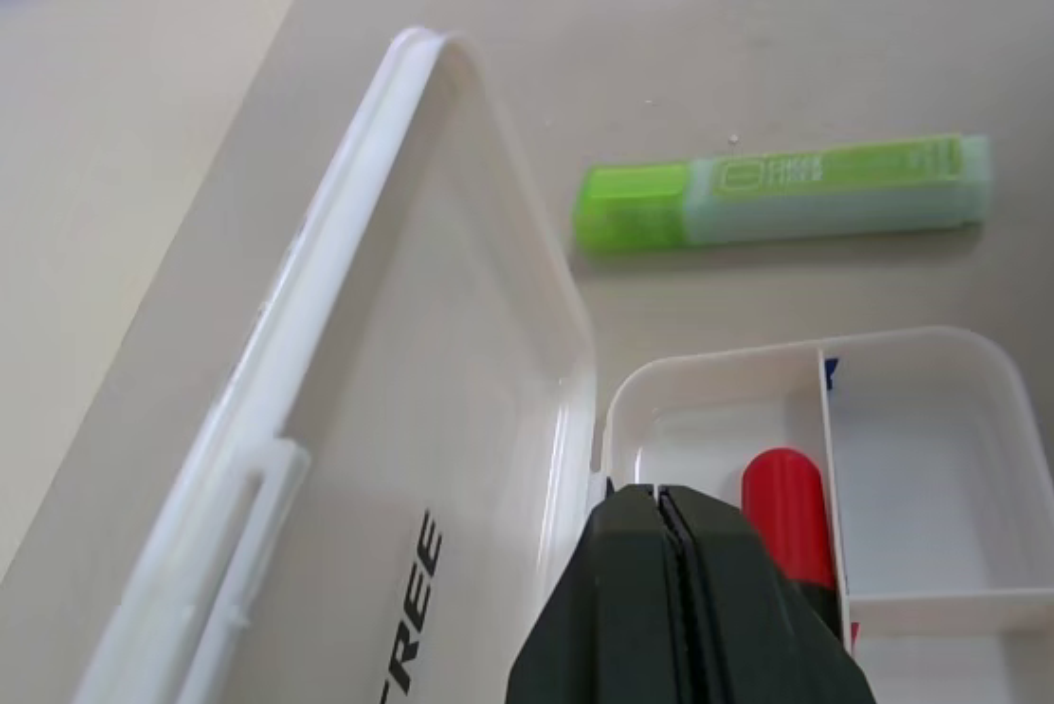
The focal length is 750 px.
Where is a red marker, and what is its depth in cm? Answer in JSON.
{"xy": [781, 481], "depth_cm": 16.0}
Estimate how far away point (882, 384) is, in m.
0.17
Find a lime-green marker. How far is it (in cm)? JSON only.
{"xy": [929, 183], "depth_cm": 19.6}
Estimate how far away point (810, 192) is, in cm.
20.7
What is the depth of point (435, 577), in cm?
13.0
